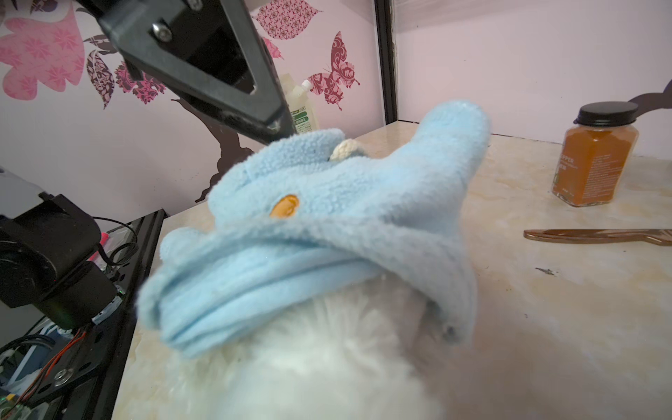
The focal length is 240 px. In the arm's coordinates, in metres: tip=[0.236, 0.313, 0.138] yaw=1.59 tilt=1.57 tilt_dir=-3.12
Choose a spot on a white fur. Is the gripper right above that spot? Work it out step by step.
White fur: pixel (299, 355)
Where the gripper would land: below the image
Error right in the image ≈ 0.001 m
Error up in the image ≈ -0.028 m (measured in the arm's xy plane; from this camera angle, the point appears above the landing spot)
Image right, in the arm's axes = (cos(yaw), sin(yaw)) = (cos(1.59), sin(1.59)) = (-0.019, 1.000)
Image up, in the arm's axes = (-sin(yaw), cos(yaw)) = (-1.000, -0.019)
Move = error right × image right + error up × image up = 0.001 × (-0.019, 1.000) + (-0.028) × (-1.000, -0.019) = (0.028, 0.002) m
Target = tip + move = (0.236, 0.313) + (0.028, 0.002) = (0.264, 0.315) m
Length of the move = √(0.028² + 0.002²) = 0.028 m
Lined up (within 0.02 m)? 0.028 ≥ 0.02, so no
